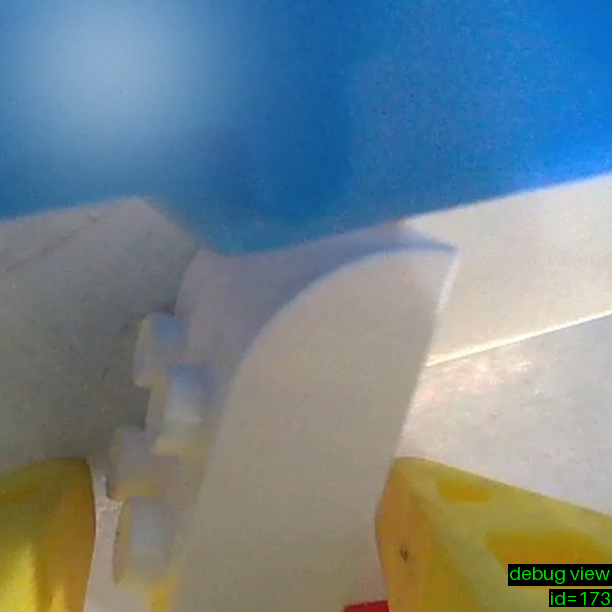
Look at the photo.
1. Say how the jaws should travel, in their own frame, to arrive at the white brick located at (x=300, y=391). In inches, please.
0 inches right, 1 inch up, 1 inch back.
